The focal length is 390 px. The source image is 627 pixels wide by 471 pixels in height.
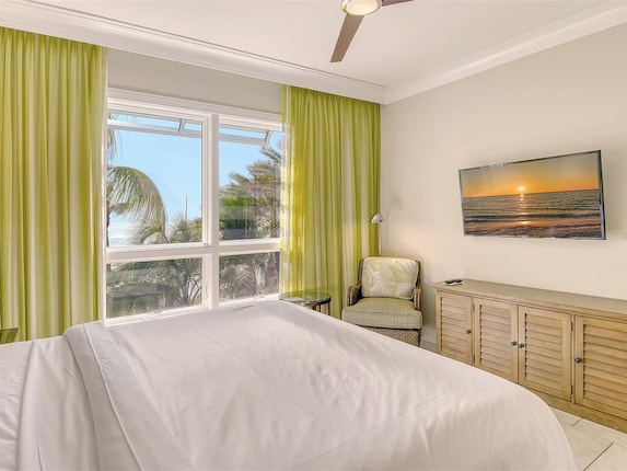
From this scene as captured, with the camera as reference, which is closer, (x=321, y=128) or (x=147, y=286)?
(x=147, y=286)

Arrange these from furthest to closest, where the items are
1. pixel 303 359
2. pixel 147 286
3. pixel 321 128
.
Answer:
pixel 321 128 → pixel 147 286 → pixel 303 359

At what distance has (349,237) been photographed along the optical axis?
4.48 m

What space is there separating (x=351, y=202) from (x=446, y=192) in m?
1.04

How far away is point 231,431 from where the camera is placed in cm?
107

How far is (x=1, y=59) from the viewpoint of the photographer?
275 cm

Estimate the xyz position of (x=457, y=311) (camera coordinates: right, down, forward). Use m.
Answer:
(1.25, 0.66, 3.41)

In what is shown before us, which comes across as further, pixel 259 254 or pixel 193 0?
pixel 259 254

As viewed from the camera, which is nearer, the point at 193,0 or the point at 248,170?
the point at 193,0

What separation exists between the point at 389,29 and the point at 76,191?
8.92ft

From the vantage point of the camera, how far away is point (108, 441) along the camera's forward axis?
98cm

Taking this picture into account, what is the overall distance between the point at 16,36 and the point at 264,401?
317cm

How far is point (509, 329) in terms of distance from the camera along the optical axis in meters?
3.01

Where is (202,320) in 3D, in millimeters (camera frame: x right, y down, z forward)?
(-619, 474, 2199)

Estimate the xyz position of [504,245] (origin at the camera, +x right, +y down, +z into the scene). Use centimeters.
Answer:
(172, 9, 353)

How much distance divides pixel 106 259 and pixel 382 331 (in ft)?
8.21

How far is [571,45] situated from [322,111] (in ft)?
7.40

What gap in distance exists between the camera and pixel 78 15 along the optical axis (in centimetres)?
280

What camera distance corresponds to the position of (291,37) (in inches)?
127

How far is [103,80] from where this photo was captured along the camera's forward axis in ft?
10.2

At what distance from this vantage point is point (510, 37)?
10.7ft

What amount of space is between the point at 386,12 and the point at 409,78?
146cm

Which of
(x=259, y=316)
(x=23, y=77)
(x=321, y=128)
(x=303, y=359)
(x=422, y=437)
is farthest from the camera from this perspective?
(x=321, y=128)
